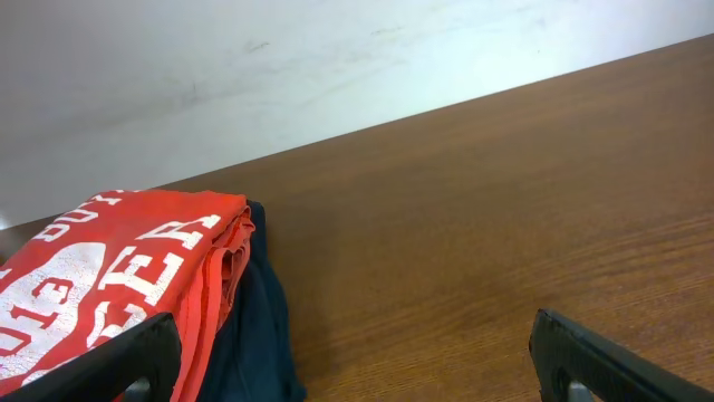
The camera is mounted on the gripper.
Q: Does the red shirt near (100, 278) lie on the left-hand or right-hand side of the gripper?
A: Left
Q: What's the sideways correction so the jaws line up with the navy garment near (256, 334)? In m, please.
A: Left 0.071 metres
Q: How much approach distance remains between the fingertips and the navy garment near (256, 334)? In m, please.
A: Roughly 0.114 metres
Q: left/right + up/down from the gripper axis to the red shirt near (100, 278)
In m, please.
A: Left 0.168 metres, down 0.076 metres
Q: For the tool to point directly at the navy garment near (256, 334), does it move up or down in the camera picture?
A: Down
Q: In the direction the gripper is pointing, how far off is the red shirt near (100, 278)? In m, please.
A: Roughly 0.117 metres
